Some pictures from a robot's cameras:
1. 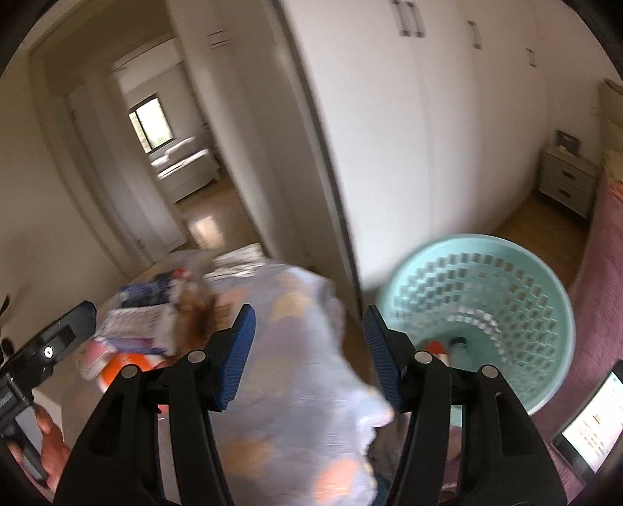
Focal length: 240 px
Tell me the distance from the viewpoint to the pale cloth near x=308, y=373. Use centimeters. ~22 centimeters
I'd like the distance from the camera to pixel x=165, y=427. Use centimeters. ~19 centimeters
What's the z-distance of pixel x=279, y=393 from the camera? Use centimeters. ~21 centimeters
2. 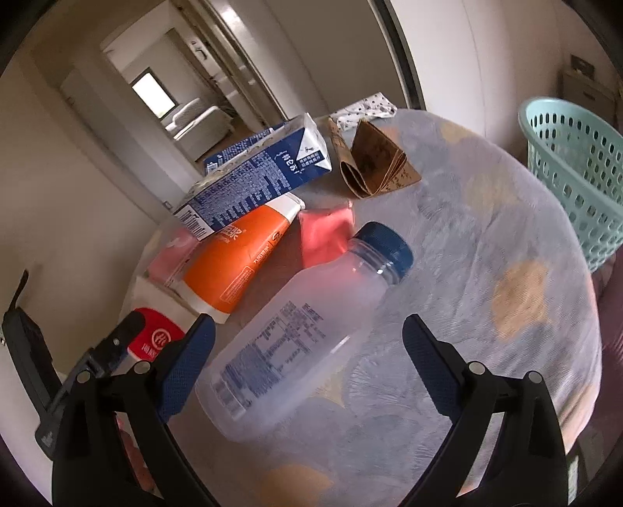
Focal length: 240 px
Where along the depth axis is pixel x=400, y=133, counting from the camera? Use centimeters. ~23 centimeters
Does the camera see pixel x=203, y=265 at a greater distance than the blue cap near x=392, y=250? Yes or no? Yes
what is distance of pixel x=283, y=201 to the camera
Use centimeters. ~18 centimeters
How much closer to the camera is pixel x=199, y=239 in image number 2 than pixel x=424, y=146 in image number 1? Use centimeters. 41 centimeters
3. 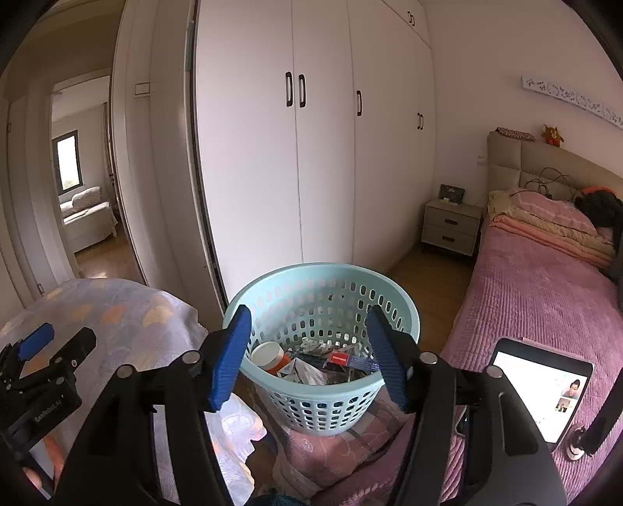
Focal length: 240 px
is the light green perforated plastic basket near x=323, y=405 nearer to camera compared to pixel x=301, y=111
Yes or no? Yes
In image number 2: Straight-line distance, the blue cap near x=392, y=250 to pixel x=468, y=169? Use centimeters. ~13 centimeters
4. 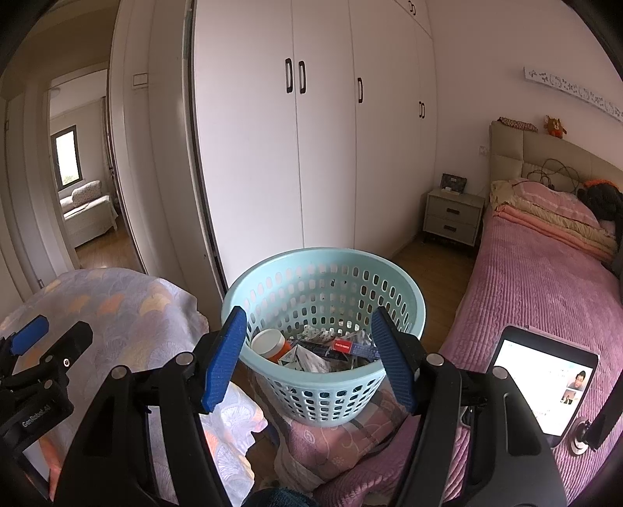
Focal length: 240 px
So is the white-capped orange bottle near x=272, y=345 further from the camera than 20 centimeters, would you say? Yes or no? Yes
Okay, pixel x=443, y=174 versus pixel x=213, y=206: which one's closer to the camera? Pixel x=213, y=206
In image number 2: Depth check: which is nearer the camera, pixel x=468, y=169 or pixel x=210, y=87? Pixel x=468, y=169
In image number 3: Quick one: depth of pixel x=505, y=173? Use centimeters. ~132 centimeters
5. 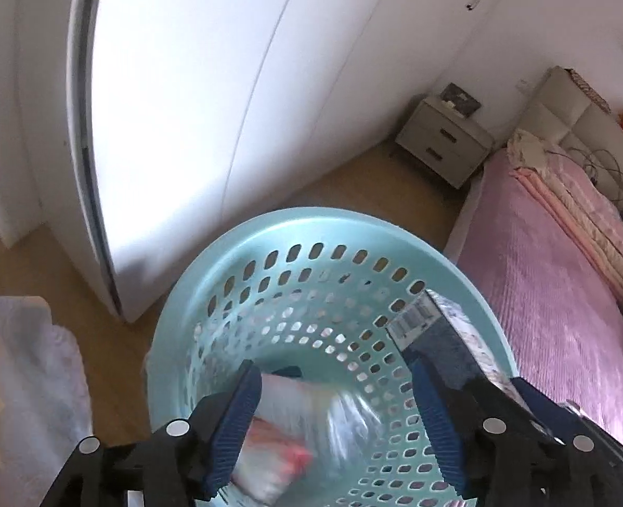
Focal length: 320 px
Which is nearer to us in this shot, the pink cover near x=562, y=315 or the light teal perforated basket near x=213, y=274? The light teal perforated basket
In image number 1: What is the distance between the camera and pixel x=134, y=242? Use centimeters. ~199 centimeters
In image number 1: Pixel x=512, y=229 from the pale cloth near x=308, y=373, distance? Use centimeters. ~159 centimeters
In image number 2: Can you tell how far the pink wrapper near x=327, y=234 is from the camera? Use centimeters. ~17 centimeters
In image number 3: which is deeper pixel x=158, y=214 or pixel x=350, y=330 Pixel x=158, y=214
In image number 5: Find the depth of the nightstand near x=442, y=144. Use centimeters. ~169 centimeters
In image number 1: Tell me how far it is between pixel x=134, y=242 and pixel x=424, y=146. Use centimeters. ~256 centimeters
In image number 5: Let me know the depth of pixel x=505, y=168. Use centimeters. ~122 centimeters
